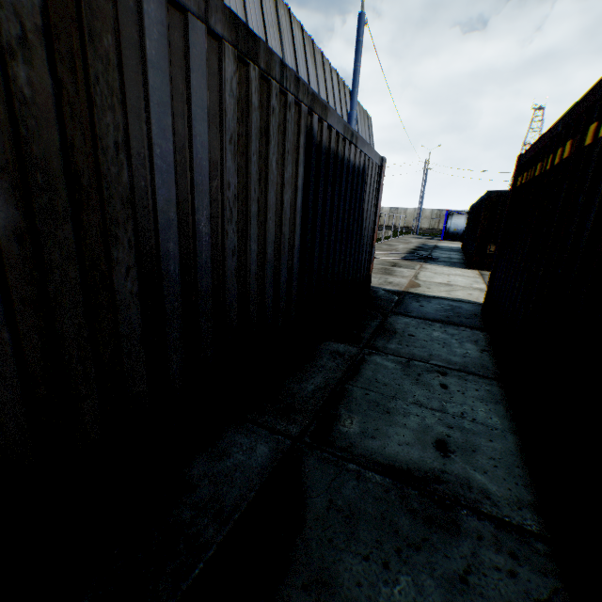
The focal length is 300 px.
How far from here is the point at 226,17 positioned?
195 centimetres

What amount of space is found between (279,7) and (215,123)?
17.3 m

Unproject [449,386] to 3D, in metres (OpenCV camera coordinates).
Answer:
(1.66, 0.95, 3.37)

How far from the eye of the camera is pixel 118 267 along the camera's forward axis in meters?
1.61

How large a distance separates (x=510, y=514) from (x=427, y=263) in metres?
12.2

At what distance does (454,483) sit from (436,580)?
0.72 meters

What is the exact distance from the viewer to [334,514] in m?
1.85

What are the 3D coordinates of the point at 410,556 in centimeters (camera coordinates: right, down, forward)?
(60, 139, 164)

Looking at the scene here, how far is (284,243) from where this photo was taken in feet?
10.5

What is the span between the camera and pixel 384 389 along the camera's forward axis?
3219 mm

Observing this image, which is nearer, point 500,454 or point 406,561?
point 406,561

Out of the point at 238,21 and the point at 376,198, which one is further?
the point at 376,198

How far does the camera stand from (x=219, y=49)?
1.99 meters

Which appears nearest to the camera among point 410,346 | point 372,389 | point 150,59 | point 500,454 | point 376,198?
point 150,59

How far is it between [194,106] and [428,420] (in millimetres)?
3075

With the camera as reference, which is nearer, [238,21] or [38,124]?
[38,124]

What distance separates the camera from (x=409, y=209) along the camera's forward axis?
4581 cm

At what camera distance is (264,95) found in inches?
98.7

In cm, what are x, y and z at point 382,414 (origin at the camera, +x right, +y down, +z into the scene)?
(76, 106, 281)

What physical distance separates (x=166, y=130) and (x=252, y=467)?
2.24m

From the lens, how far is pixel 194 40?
5.86ft

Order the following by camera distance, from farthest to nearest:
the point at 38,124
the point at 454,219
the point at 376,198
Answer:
1. the point at 454,219
2. the point at 376,198
3. the point at 38,124

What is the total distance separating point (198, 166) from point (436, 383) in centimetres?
321
